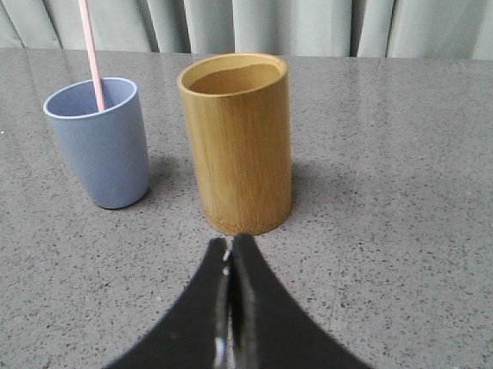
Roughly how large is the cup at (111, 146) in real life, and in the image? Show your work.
Physical span ≈ 12.1 cm
Opposite edges: (82, 81), (136, 201)
Span in the image = sqrt((136 - 82)^2 + (201 - 81)^2) = 132 px
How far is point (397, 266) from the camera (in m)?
0.309
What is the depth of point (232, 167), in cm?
31.2
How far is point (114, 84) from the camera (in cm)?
39.5
